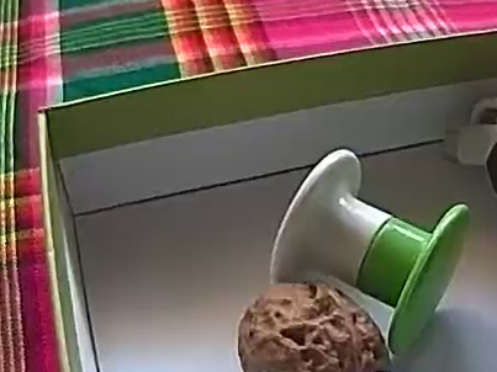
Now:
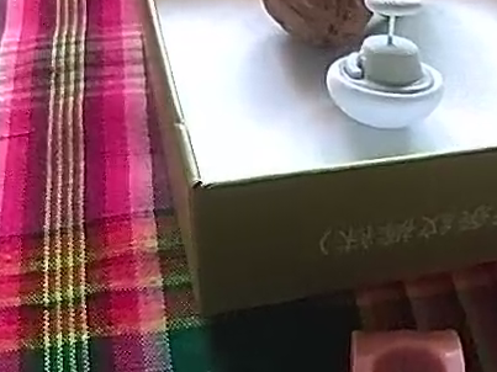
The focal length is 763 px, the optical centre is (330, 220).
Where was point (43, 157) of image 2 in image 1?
out of view
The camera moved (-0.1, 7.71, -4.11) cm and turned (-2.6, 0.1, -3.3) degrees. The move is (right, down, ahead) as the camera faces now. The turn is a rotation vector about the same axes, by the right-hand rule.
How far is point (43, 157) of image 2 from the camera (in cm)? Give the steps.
In image 1: out of view, so can't triangulate
Estimated depth ≈ 16.4 cm
